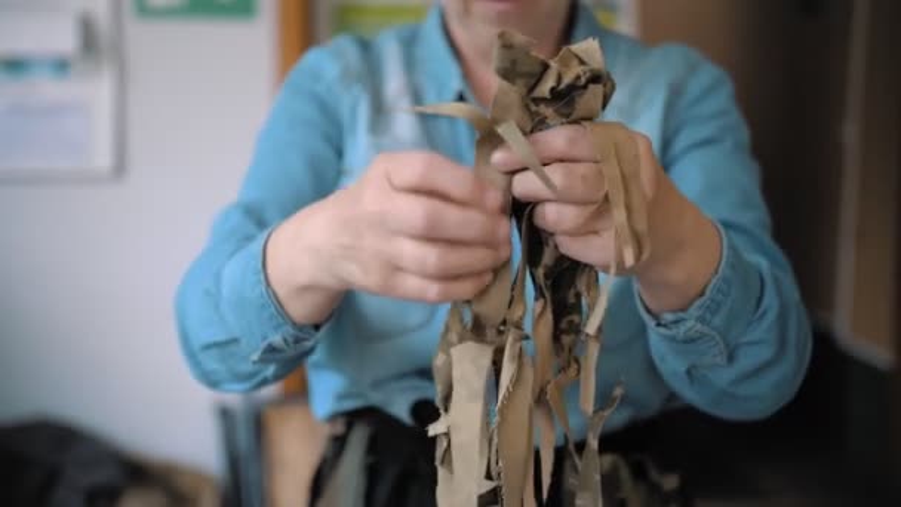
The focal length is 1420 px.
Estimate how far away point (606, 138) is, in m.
1.055
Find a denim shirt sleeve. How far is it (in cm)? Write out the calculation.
Position in the image: (750, 272)
Edge pixels: (694, 52), (747, 417)
Size in the image = √((747 - 694)² + (417 - 52)²) = 369 px
Real size ≈ 34.0 cm
Distance from the camera = focal length × real size / size in the image = 1420 × 34.0 / 369 = 130.8 cm
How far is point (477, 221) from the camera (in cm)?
105.8
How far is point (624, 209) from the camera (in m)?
1.046
